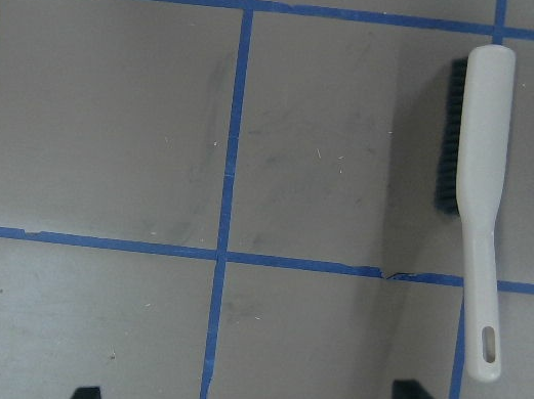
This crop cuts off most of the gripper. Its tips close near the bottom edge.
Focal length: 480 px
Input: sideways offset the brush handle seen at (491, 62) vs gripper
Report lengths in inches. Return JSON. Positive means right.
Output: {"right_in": 8.7}
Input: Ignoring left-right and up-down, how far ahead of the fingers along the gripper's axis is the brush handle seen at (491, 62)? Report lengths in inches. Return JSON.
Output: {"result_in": 10.1}
